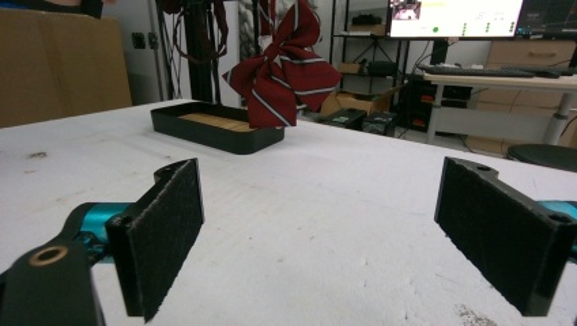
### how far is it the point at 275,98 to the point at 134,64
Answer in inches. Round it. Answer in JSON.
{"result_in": 87}

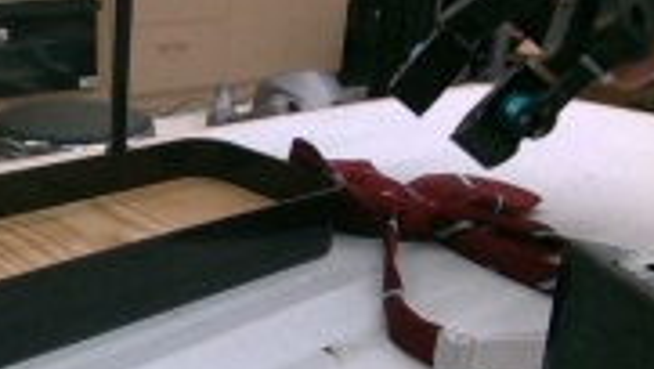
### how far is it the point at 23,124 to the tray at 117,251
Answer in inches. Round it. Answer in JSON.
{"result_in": 47}

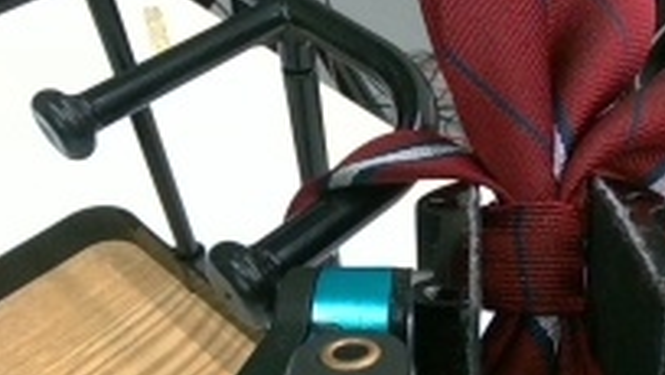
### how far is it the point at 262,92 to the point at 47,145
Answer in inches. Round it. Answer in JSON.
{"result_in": 5}

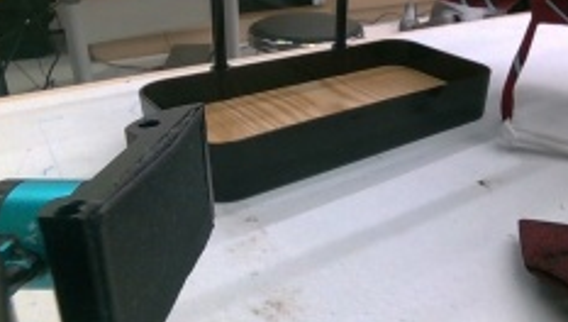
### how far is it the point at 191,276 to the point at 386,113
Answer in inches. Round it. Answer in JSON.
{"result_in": 5}

